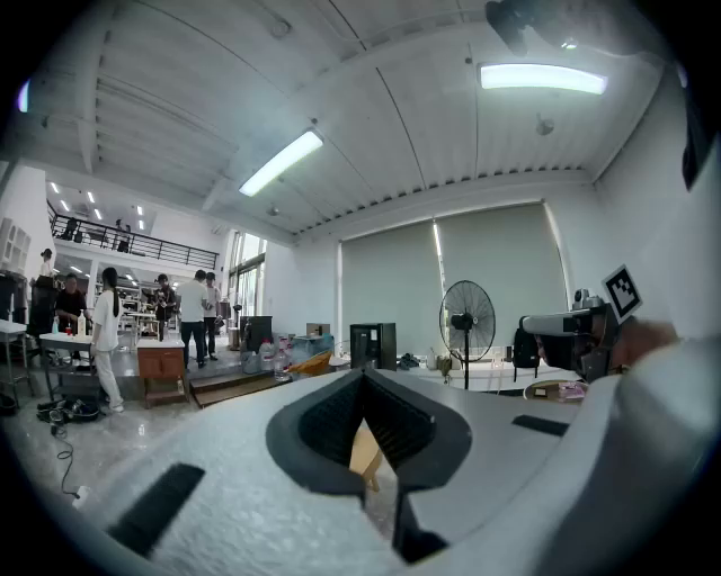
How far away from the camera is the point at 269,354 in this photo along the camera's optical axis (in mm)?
2620

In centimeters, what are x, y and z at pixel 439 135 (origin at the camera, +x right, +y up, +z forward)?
(82.1, 156.0, 131.2)

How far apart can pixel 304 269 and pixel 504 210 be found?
3.67 metres

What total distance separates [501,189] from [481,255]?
1.00 metres

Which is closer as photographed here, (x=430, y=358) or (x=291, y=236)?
(x=430, y=358)

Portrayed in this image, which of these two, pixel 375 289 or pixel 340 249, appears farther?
pixel 340 249

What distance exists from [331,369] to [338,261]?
6.333 feet

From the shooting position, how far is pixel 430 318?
2308mm

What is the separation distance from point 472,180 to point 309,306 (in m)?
3.47

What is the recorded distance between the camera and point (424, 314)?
2.36 m

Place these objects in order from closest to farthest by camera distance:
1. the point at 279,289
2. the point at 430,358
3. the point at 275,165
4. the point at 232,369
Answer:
1. the point at 275,165
2. the point at 430,358
3. the point at 232,369
4. the point at 279,289

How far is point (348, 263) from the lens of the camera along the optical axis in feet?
10.23

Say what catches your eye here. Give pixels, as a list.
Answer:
- table (366, 456)

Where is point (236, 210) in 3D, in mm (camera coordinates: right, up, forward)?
(-2112, 1275, 2363)

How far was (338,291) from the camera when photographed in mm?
3048

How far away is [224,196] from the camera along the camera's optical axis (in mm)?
1971

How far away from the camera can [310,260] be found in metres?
3.38

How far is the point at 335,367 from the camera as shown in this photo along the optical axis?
2.66m
